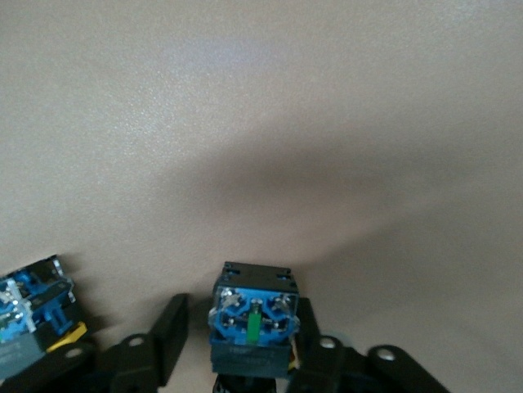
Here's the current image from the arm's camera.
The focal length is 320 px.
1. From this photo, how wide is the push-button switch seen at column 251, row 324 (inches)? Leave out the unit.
1.5
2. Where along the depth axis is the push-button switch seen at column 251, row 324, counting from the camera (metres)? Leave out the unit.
0.124
